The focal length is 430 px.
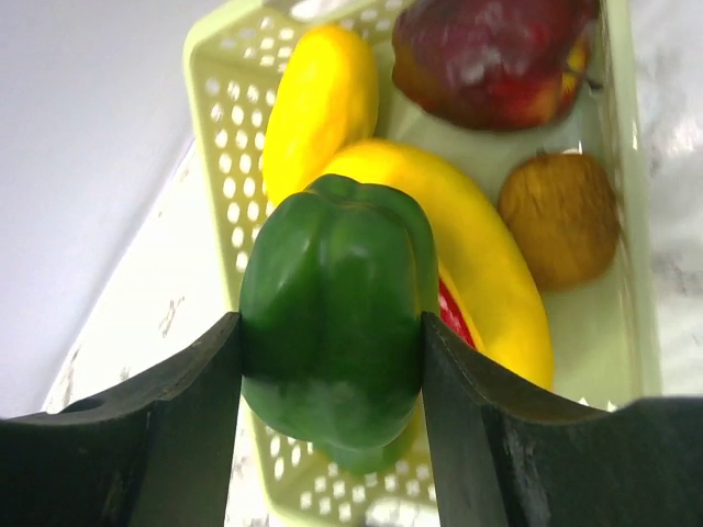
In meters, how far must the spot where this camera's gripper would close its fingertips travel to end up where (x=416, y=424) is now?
0.156

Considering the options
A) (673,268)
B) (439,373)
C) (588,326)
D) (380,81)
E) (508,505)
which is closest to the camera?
(508,505)

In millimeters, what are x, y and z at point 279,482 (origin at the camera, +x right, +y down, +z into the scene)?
(-47, 135, 268)

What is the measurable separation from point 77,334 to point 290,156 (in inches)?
18.12

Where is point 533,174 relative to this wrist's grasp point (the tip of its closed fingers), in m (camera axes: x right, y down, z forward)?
(0.086, -0.061, 0.043)

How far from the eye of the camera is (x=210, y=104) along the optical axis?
0.808 feet

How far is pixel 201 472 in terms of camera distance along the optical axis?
9.1 centimetres

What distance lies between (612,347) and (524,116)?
5.09 inches

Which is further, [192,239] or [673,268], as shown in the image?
[192,239]

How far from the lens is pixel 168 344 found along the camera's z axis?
0.436m

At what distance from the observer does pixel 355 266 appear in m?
0.116

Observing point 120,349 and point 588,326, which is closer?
point 588,326

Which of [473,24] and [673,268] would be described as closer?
[473,24]

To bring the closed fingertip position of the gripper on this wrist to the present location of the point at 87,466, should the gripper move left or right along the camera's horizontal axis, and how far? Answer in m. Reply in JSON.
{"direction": "left", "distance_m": 0.028}

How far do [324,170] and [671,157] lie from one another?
0.166 meters

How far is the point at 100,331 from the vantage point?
507mm

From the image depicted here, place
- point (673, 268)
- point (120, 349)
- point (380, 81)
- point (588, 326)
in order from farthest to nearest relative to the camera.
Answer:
point (120, 349) → point (380, 81) → point (588, 326) → point (673, 268)

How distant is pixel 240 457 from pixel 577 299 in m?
0.331

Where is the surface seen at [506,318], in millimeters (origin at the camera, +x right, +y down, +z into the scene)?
(60, 21, 169)

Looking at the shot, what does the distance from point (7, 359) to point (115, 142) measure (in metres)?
0.337

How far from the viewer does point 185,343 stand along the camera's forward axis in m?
0.421

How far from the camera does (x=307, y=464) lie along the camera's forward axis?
0.285 meters

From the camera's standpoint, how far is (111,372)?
1.669 ft

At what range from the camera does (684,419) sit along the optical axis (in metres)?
0.033

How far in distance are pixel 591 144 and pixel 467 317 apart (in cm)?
11.2

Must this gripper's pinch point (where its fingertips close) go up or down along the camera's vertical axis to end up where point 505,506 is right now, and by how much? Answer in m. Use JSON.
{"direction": "down", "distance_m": 0.017}

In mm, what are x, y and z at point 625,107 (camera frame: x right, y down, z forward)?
(87, -51, 136)
